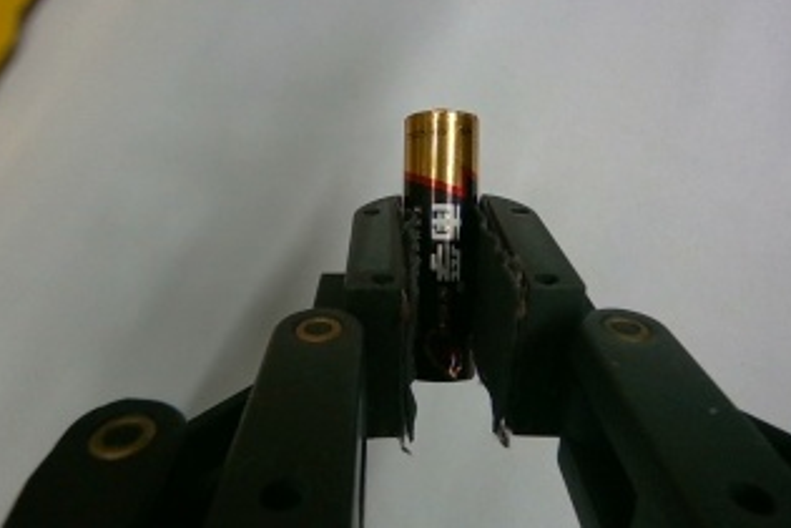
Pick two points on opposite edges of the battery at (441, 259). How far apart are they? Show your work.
True size: about 4.4 cm
Opposite edges: (441, 109), (441, 380)
Size in pixels = 380 - 109 = 271 px
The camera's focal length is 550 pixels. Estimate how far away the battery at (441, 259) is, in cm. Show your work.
Depth = focal length * true size / size in pixels = 550 * 4.4 / 271 = 8.9 cm
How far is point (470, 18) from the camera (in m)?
0.192
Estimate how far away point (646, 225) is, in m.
0.175
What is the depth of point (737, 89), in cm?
18.7
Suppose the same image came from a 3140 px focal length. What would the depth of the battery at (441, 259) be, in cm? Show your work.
Depth = focal length * true size / size in pixels = 3140 * 4.4 / 271 = 51.0 cm
